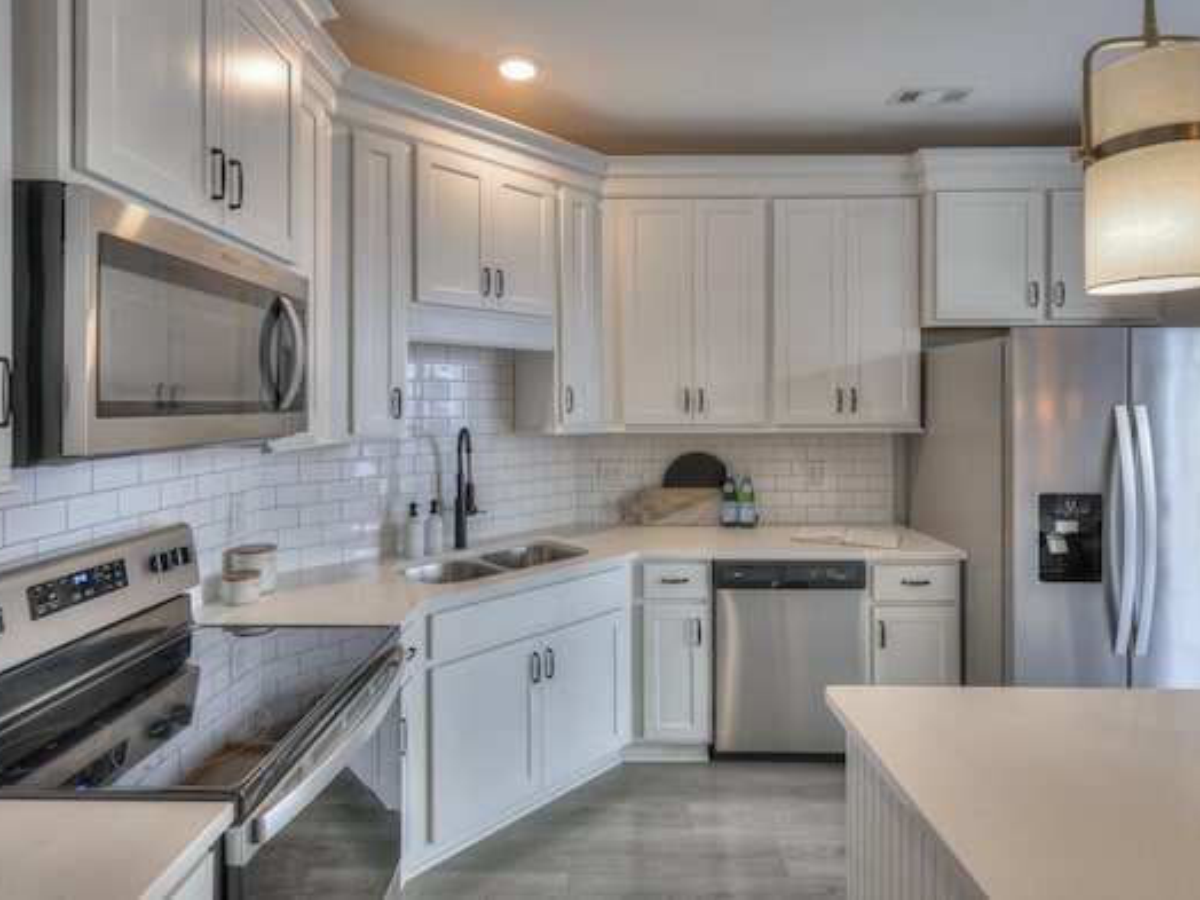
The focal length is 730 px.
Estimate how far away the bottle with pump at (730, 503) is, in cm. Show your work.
Endpoints: (729, 473), (729, 526)
True size ≈ 25.7 cm
Size in pixels = 526 − 473 = 53 px
Depth = focal length × true size / size in pixels = 730 × 25.7 / 53 = 354.0 cm
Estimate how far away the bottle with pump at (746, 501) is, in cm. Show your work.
Endpoints: (746, 474), (748, 527)
True size ≈ 25.6 cm
Size in pixels = √((748 − 746)² + (527 − 474)²) = 53 px
Depth = focal length × true size / size in pixels = 730 × 25.6 / 53 = 352.6 cm
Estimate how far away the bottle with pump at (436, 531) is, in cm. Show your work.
Endpoints: (435, 499), (435, 556)
True size ≈ 21.7 cm
Size in pixels = 556 − 499 = 57 px
Depth = focal length × true size / size in pixels = 730 × 21.7 / 57 = 277.9 cm
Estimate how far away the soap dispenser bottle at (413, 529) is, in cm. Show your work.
Endpoints: (413, 500), (413, 559)
True size ≈ 22.4 cm
Size in pixels = 559 − 500 = 59 px
Depth = focal length × true size / size in pixels = 730 × 22.4 / 59 = 277.2 cm
